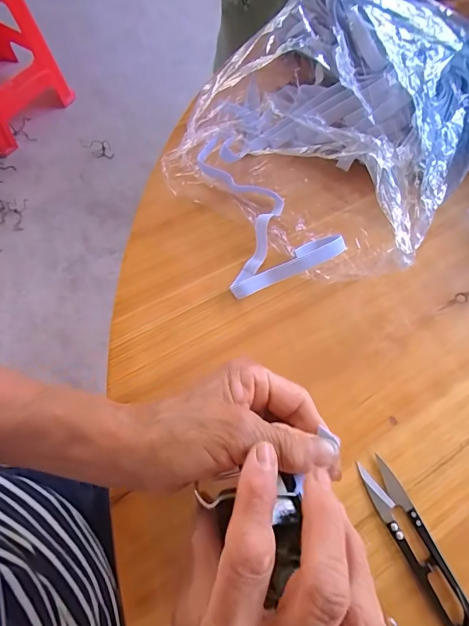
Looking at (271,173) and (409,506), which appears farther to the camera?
(271,173)

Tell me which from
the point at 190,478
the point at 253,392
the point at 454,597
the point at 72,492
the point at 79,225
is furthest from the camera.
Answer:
the point at 79,225

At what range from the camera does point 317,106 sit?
1.161ft

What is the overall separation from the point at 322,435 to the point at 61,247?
43.96 inches

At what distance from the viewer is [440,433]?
30.0cm

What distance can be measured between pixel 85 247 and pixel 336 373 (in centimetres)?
102.0

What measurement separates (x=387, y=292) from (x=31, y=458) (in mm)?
284

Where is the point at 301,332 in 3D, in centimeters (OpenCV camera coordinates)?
(5.3, 1.4, 31.8)

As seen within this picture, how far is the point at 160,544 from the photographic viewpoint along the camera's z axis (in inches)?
10.42

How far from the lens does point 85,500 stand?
16.43 inches

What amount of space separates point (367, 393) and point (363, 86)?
0.865 feet

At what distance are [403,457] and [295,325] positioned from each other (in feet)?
0.379

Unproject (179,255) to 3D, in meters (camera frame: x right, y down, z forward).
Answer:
(-0.048, -0.051, 0.333)

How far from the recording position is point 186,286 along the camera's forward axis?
1.068ft

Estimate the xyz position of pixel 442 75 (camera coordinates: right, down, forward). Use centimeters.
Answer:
(18.3, -20.9, 32.7)

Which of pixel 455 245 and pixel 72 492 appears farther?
pixel 72 492

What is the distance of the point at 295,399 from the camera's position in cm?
22.7

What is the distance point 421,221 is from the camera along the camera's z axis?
0.265 metres

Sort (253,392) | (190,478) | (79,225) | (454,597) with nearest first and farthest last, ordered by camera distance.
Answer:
(190,478) → (253,392) → (454,597) → (79,225)

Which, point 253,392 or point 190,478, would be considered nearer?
point 190,478

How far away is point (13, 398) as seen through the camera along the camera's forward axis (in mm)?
247

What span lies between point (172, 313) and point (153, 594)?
0.176 m

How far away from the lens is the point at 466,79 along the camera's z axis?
34.4cm
